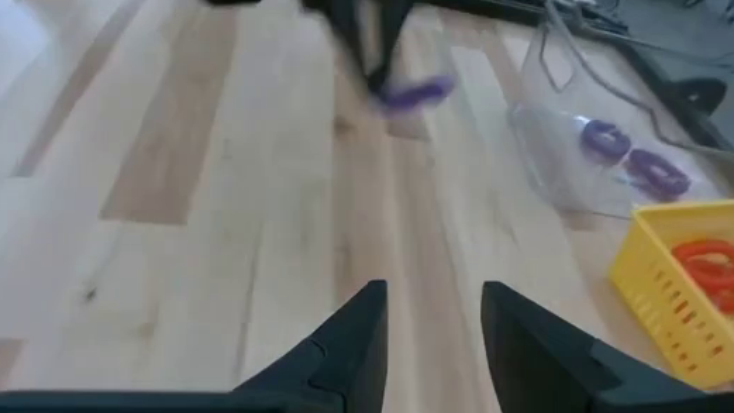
Query: What is the distance between the camera and the spot at pixel (16, 378)?
Result: 201mm
Query: What's the distance to the spot at pixel (190, 165) from the camera position?
Result: 308mm
Query: Work out which of the spot at pixel (560, 350) and the spot at pixel (486, 189) is closer to the camera.
Result: the spot at pixel (560, 350)
Query: What is the direct line distance between the spot at pixel (305, 188) and the spot at pixel (560, 350)?
Result: 261mm
Query: Tell me the distance from the camera to the spot at pixel (305, 188).
Result: 317mm
